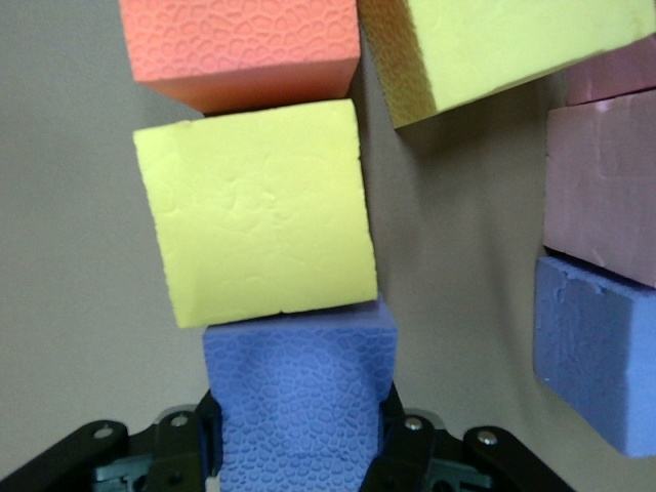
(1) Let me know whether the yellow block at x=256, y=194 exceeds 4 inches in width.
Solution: No.
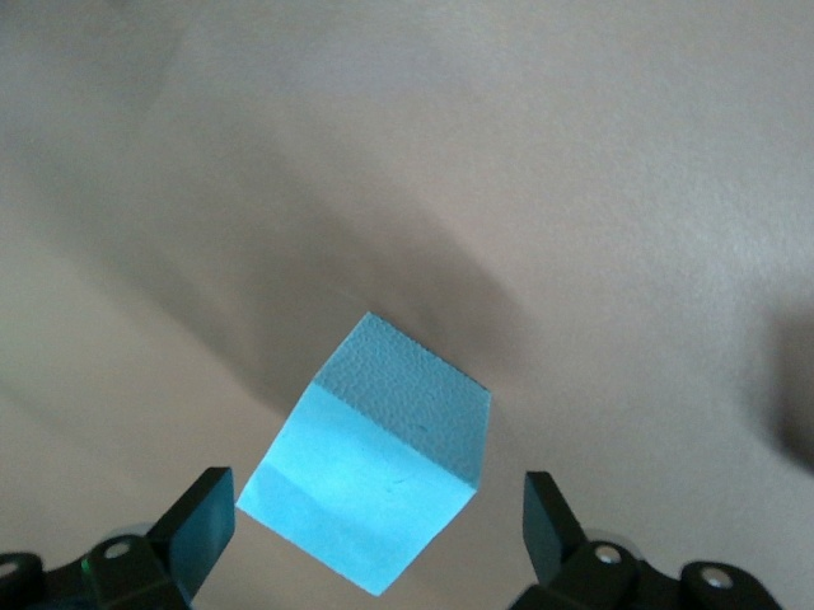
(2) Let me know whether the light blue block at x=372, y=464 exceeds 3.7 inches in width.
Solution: No.
